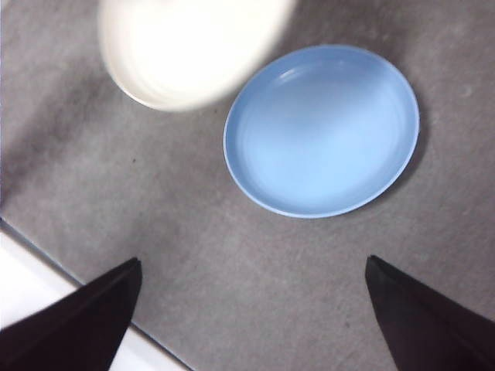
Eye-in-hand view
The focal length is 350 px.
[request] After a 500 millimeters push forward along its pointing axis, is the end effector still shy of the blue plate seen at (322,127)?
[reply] No.
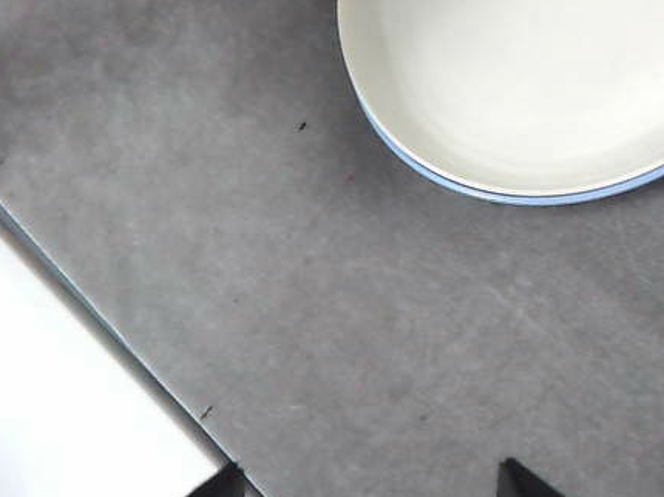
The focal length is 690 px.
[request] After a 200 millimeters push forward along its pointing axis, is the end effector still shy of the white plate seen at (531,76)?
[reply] Yes.
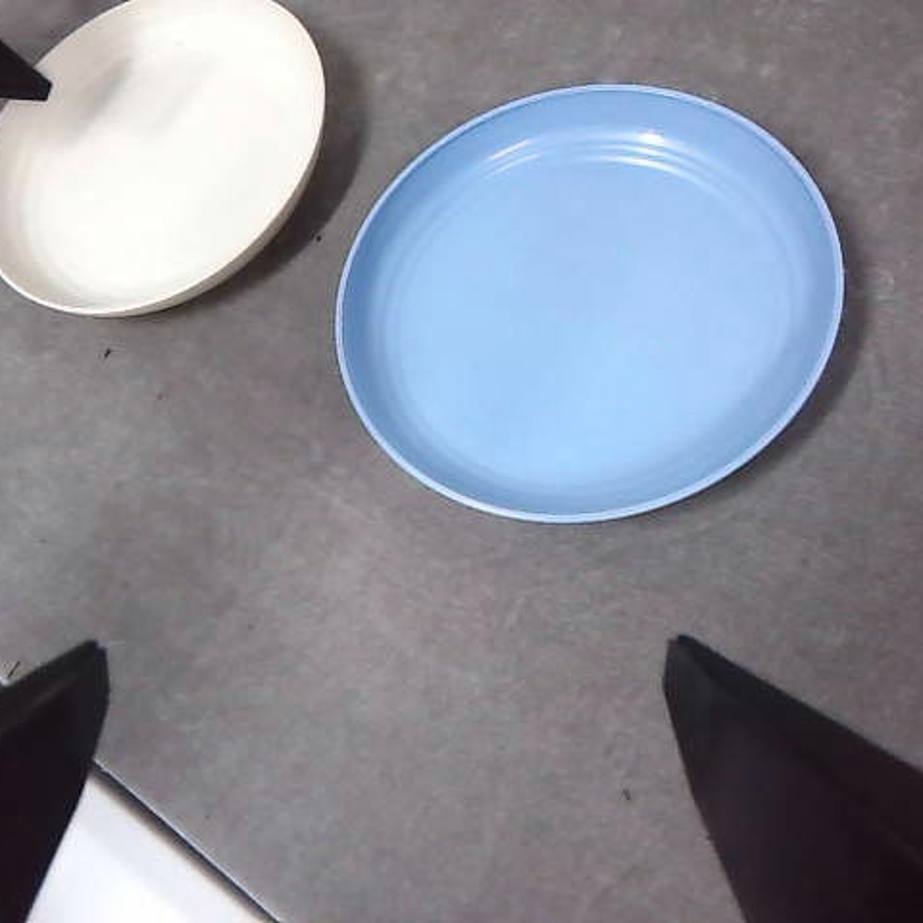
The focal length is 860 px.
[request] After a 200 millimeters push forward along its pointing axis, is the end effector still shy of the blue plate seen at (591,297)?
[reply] Yes.
